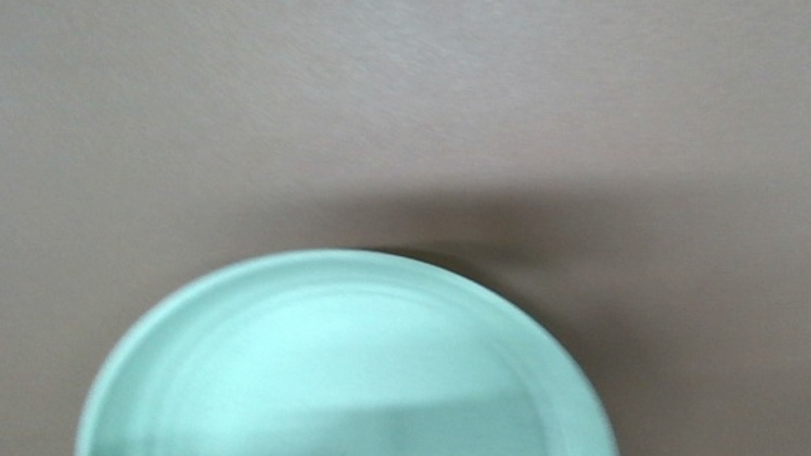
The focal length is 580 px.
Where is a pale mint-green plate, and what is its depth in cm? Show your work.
Position in the image: (284, 365)
Edges: (82, 421), (601, 408)
Size in the image = sqrt((601 - 82)^2 + (421 - 408)^2) = 519 px
Actual size ≈ 18.3 cm
Distance = focal length * actual size / size in the image = 580 * 18.3 / 519 = 20.5 cm
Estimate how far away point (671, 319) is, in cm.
22.6
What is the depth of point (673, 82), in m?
0.20
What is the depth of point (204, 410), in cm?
22.3
